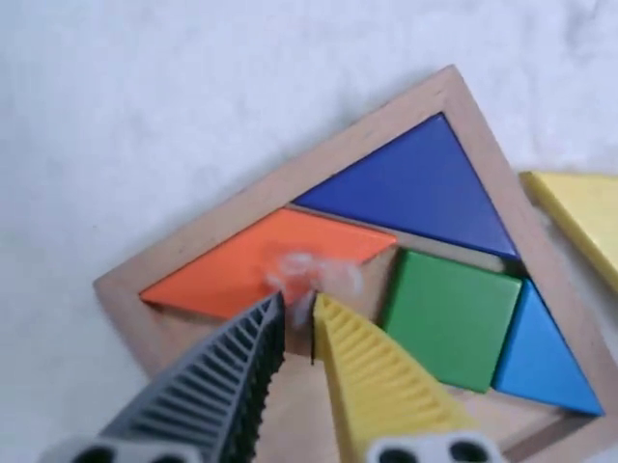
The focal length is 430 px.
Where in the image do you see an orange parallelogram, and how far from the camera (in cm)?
(242, 265), 12.4 cm

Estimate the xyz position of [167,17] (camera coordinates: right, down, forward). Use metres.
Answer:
(-0.041, -0.061, 0.126)

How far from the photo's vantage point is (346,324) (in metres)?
0.113

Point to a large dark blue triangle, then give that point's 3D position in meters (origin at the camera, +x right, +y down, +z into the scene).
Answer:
(415,188), at (0.029, -0.012, 0.120)

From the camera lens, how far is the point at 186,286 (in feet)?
0.408

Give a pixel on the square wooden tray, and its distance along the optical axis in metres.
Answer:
(271, 198), 0.122 metres

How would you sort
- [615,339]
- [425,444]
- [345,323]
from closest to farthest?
[425,444], [345,323], [615,339]

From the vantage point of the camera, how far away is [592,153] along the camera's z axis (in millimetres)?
131

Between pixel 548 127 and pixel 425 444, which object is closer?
pixel 425 444

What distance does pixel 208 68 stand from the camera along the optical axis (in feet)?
0.417

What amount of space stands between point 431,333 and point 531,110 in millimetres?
72

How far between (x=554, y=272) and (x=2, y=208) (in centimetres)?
16.3

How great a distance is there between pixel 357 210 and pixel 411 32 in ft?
0.179

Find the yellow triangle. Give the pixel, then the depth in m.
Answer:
(584, 213), 0.125 m

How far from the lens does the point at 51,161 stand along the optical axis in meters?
0.129

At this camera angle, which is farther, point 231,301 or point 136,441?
point 231,301

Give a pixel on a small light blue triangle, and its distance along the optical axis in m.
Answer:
(541, 352), 0.126 m

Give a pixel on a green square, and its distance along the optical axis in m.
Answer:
(449, 319), 0.124 m

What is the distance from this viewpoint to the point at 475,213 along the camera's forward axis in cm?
12.1

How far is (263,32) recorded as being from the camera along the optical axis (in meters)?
0.126

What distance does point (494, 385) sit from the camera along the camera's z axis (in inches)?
5.00

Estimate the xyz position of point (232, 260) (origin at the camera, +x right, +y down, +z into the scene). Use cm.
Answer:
(-2.2, 0.8, 12.3)

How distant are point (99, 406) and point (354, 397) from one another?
9.1cm
